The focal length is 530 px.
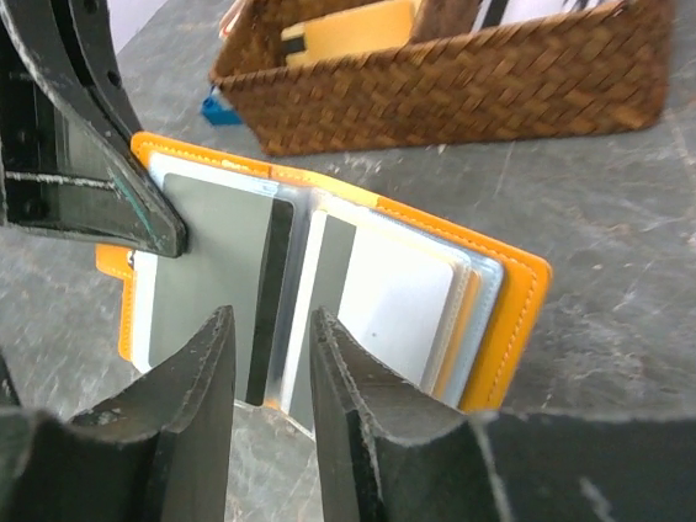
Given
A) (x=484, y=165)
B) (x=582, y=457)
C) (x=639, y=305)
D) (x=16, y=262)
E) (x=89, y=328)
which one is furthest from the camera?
(x=16, y=262)

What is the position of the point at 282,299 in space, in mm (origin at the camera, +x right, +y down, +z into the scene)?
(-24, 14, 193)

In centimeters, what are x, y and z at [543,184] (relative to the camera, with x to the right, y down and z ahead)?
(10.4, -4.2, 30.1)

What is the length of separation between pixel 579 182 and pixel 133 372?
0.978ft

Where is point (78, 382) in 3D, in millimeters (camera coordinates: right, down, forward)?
(-199, 90, 371)

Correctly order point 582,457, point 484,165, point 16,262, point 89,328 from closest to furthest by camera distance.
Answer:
point 582,457 → point 484,165 → point 89,328 → point 16,262

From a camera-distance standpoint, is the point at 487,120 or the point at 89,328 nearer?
the point at 487,120

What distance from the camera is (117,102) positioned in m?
0.21

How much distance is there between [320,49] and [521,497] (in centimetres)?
40.7

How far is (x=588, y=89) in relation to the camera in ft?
0.91

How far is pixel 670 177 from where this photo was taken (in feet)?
0.90

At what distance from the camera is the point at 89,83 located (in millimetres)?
204

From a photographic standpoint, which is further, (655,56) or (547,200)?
(547,200)

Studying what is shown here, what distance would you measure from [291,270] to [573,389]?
138 millimetres

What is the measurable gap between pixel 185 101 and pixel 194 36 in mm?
115

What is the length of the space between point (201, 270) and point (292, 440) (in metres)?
0.13

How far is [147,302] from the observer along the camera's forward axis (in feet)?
0.69

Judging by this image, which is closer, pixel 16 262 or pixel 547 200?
pixel 547 200

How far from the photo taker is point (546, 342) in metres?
0.26

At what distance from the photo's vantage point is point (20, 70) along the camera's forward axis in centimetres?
19.1

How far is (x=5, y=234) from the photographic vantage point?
21.18 inches

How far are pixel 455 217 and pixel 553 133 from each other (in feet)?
0.23

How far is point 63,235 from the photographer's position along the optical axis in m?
0.20
